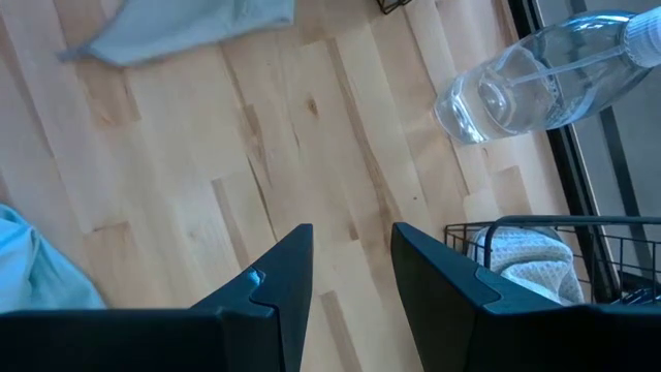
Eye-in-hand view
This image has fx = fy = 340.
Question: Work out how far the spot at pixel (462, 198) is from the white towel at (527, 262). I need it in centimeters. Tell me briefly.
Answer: Just about 9.7cm.

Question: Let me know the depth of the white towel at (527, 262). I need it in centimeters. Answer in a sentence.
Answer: The white towel at (527, 262) sits about 36.8cm away.

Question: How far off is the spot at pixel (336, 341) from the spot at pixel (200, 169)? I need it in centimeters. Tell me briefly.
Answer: Looks like 23.7cm.

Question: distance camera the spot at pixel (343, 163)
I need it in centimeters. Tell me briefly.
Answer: 37.6cm or so.

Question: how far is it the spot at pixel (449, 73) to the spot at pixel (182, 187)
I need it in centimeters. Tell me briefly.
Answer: About 33.0cm apart.

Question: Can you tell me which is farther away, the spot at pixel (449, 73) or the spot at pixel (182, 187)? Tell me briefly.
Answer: The spot at pixel (449, 73), by depth.

